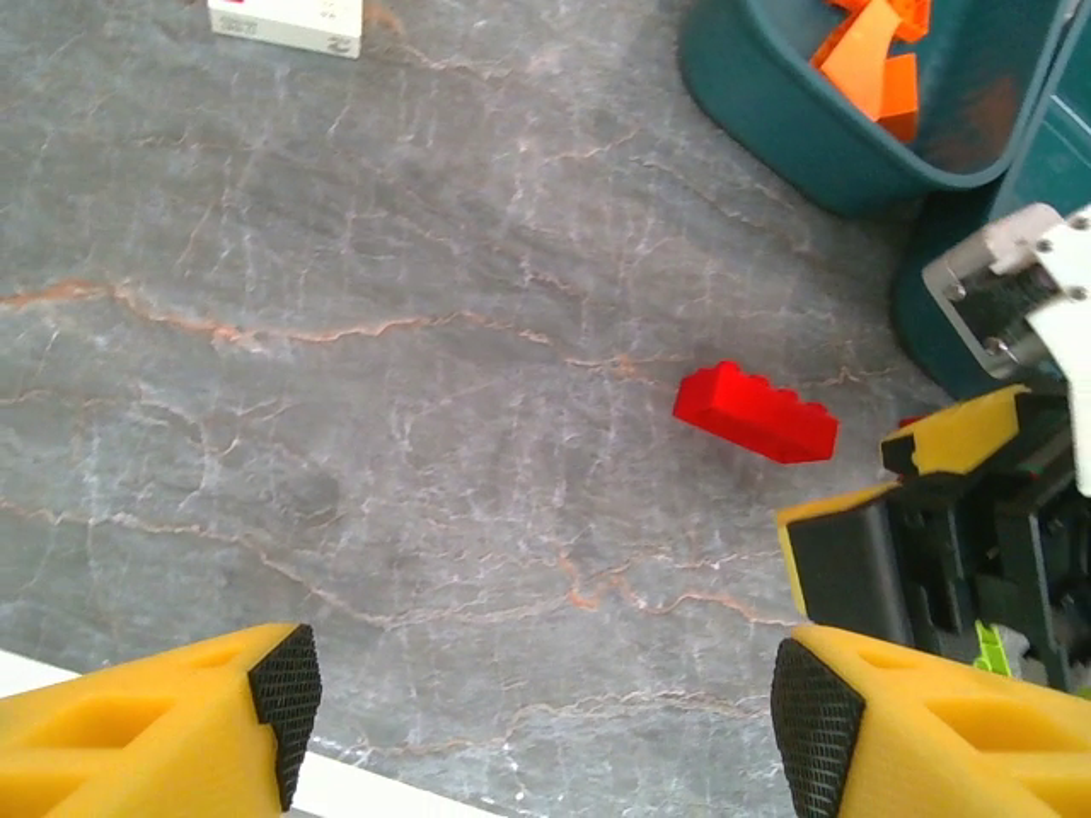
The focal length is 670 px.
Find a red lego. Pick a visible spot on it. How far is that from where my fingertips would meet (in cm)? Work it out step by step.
Where the fingertips would meet: pixel (545, 658), depth ≈ 9.4 cm
Red lego: pixel (725, 401), depth ≈ 27.4 cm
Ahead = object depth − fingertip depth = 27.4 − 9.4 = 18.0 cm
Right of the fingertips ≈ 7.6 cm
Down from the fingertips ≈ -3.9 cm
Distance = √(ahead² + right² + down²) = √(18.0² + 7.6² + (-3.9)²) = 19.9 cm
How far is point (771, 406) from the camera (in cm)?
28.0
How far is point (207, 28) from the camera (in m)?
0.26
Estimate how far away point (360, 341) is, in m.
0.26
